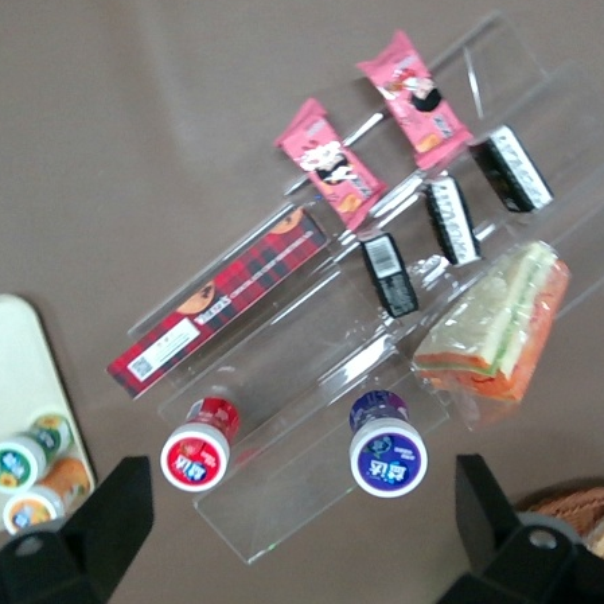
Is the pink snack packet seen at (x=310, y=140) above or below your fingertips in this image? The pink snack packet seen at (x=310, y=140) appears above the fingertips in the image.
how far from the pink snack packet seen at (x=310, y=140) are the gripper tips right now Around 38.9 cm to the pink snack packet seen at (x=310, y=140).
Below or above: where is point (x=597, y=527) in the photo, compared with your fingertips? In the photo, point (x=597, y=527) is below the fingertips.
